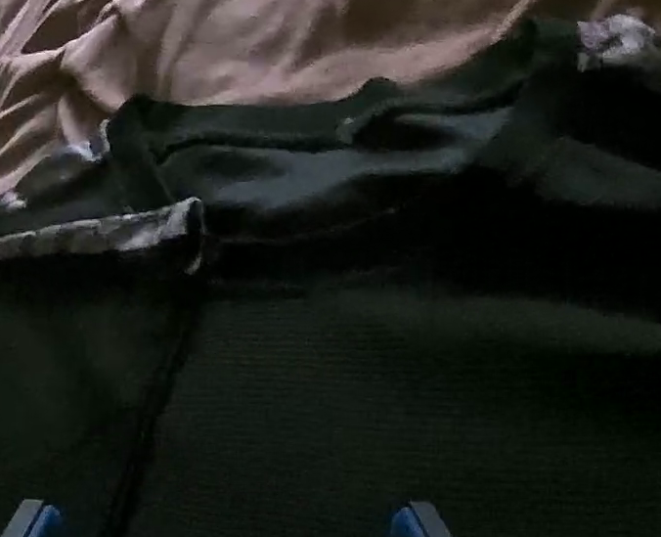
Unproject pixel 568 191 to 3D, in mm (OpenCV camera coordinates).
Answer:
(71, -24, 175)

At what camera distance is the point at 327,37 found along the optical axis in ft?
0.885

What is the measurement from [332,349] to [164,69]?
0.592 ft

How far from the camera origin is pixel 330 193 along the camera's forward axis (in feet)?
0.653

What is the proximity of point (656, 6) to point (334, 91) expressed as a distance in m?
0.142

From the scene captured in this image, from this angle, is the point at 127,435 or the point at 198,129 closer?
the point at 127,435

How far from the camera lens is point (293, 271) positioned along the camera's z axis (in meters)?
0.202

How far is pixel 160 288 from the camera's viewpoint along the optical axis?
0.208 m

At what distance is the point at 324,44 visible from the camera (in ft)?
0.882

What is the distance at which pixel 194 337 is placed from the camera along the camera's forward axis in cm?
19.8

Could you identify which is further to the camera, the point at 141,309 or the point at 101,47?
the point at 101,47

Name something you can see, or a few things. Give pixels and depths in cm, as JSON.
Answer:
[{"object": "black garment", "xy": [527, 382], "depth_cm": 15.8}]

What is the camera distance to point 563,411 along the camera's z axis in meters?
0.153

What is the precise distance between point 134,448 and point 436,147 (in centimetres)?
13.7

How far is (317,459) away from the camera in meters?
0.166

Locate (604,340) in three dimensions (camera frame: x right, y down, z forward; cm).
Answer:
(7.4, 1.7, 15.5)

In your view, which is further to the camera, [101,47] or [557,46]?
[101,47]
